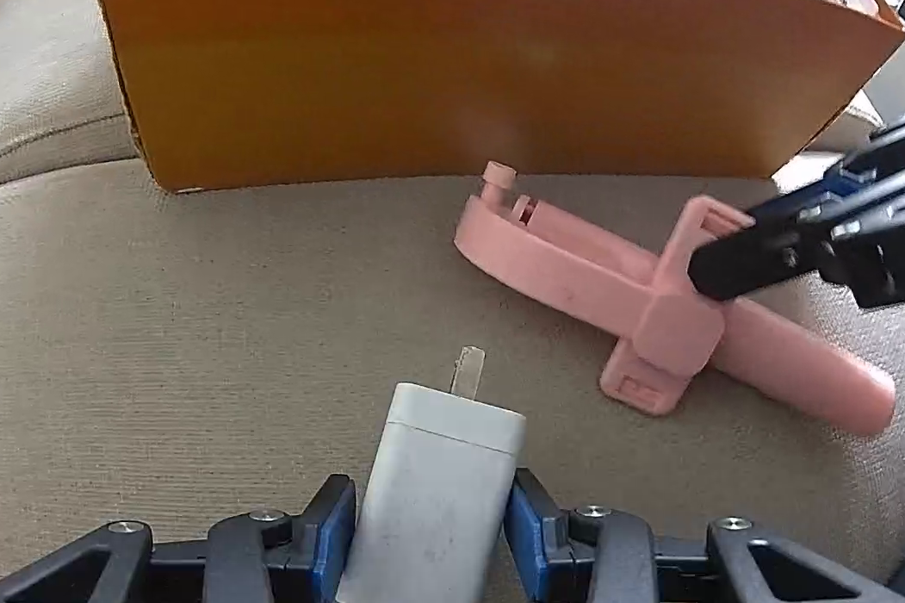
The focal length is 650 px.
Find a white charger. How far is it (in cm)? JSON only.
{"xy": [431, 510], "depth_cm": 12.8}
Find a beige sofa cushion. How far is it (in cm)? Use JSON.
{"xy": [92, 346], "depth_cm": 19.8}
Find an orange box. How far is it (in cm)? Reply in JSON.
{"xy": [365, 47], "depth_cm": 17.7}
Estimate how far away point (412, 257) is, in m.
0.227
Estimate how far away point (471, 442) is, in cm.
13.1
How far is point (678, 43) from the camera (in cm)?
18.9
